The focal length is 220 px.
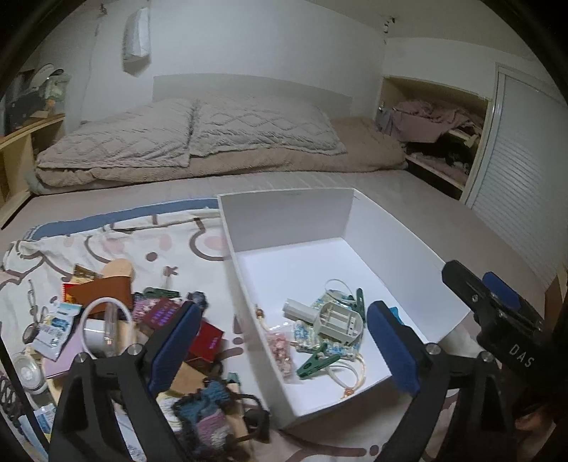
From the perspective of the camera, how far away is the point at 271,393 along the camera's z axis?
0.150m

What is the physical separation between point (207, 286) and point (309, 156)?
0.710 m

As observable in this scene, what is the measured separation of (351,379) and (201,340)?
182 millimetres

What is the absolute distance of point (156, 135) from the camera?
62.9cm

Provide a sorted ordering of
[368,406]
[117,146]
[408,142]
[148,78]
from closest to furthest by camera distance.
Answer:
[368,406], [117,146], [148,78], [408,142]

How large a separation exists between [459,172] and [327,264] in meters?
1.108

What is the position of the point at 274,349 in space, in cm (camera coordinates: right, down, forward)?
(-0.9, 12.2, 23.3)

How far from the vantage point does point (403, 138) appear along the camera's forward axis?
1100mm

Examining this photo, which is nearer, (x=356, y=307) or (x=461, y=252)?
(x=356, y=307)

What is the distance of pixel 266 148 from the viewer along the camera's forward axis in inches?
31.16

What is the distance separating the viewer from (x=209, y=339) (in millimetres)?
217

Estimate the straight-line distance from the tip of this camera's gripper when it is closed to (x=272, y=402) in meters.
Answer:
0.108

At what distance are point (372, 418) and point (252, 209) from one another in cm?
34.5

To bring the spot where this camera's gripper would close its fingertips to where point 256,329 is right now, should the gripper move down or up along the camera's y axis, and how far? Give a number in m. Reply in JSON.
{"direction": "down", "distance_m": 0.027}

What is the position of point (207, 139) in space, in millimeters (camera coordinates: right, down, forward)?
(-271, -383, 700)

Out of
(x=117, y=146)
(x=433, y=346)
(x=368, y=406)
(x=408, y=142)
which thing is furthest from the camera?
(x=408, y=142)

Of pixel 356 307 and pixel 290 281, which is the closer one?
pixel 356 307

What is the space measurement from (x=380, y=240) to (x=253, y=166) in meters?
0.574

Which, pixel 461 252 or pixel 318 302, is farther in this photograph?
pixel 461 252

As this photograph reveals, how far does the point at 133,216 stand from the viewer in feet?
1.366

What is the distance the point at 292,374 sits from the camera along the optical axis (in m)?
0.224

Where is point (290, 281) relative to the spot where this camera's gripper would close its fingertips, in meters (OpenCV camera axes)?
(0.013, 0.026, 0.217)

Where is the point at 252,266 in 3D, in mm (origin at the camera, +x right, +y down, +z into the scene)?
(-51, 38, 365)

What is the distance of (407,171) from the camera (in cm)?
111.6

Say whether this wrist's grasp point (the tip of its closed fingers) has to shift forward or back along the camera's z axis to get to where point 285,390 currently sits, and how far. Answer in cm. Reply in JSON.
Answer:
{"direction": "back", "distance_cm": 1.9}

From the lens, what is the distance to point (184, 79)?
2.500 feet

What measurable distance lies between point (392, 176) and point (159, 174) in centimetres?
104.4
